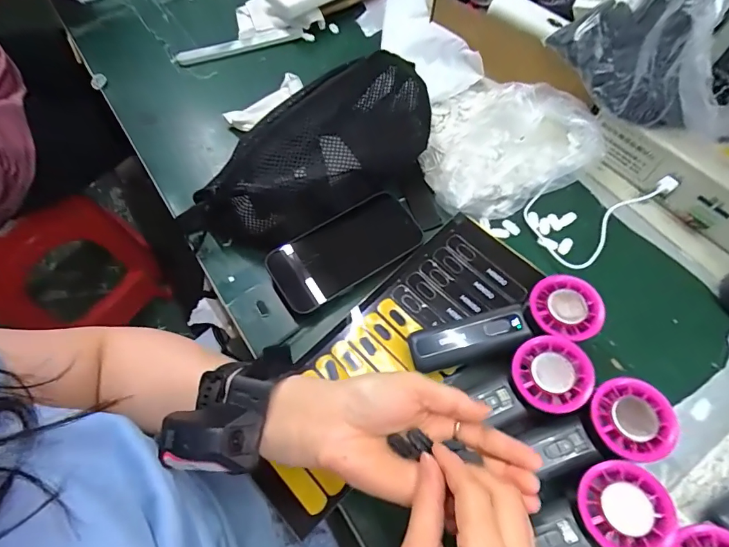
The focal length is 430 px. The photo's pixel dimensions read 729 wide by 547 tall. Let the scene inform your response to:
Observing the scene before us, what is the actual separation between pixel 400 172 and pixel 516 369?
0.239 meters

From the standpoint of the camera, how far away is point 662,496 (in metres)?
0.284

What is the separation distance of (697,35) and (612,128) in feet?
0.401

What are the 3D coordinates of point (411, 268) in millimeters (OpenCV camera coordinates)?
(46, -5, 427)

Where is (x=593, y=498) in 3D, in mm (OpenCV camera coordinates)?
(156, 153, 293)

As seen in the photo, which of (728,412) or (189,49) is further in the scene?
(189,49)

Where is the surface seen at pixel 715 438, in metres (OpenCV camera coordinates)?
(0.282, 0.133, 0.347)

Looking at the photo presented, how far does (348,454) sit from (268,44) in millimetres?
565

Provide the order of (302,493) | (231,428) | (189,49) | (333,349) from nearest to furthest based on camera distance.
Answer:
(231,428)
(302,493)
(333,349)
(189,49)

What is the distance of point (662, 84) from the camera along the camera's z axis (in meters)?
0.398

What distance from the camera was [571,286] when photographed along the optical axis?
360mm

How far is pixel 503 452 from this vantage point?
267 mm

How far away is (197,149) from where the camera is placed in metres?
0.761

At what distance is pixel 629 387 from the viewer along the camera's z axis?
1.051ft

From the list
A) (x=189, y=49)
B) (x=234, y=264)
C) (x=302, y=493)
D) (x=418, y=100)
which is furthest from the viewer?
(x=189, y=49)

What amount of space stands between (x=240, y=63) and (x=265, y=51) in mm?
41

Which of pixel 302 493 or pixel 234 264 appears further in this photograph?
pixel 234 264

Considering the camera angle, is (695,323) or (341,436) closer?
(341,436)

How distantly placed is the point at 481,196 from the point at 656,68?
0.191m

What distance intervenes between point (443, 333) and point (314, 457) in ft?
0.518

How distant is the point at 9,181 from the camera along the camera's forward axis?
2.213ft

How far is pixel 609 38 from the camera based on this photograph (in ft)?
1.455

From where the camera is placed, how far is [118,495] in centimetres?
21.5
